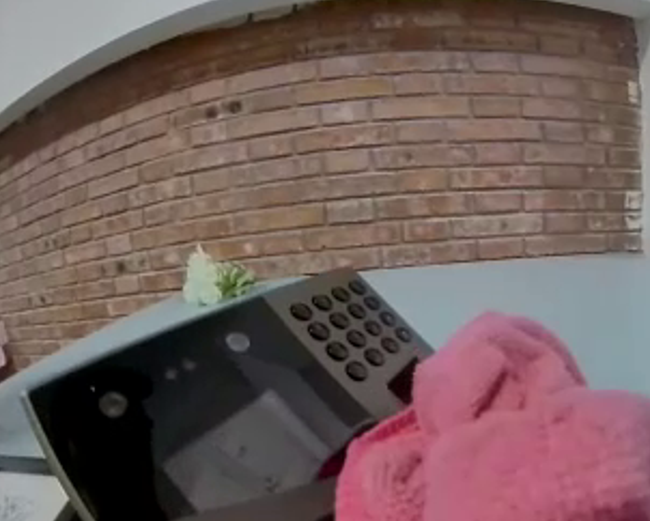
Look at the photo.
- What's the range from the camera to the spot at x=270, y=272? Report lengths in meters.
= 0.869
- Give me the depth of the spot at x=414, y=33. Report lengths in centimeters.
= 69.3
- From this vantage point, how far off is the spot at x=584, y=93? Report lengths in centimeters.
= 58.6
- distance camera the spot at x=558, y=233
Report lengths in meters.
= 0.651
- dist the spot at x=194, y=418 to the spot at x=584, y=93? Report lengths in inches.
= 36.8
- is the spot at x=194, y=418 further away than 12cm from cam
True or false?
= False
